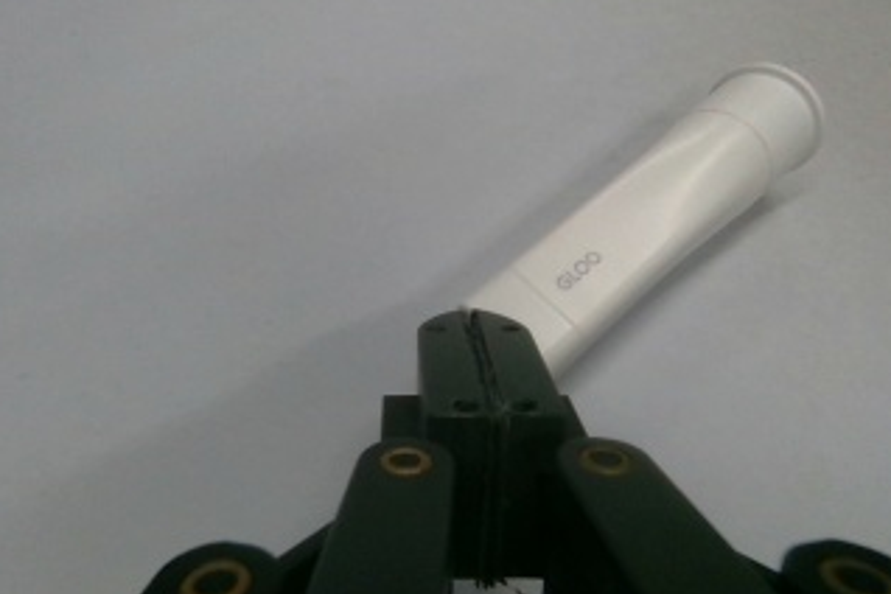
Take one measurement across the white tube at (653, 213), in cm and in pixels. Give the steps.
Real size ≈ 1.7 cm
Endpoints: (620, 176), (688, 254)
Size in pixels = √((688 − 620)² + (254 − 176)²) = 103 px
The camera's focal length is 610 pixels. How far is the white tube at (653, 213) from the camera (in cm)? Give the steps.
Depth = focal length × real size ÷ size in pixels = 610 × 1.7 ÷ 103 = 10.1 cm
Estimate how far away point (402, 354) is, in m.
0.125
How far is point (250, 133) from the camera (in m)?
0.147
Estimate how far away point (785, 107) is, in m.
0.105
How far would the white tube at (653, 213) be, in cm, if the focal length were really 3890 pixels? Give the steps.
Depth = focal length × real size ÷ size in pixels = 3890 × 1.7 ÷ 103 = 64.2 cm
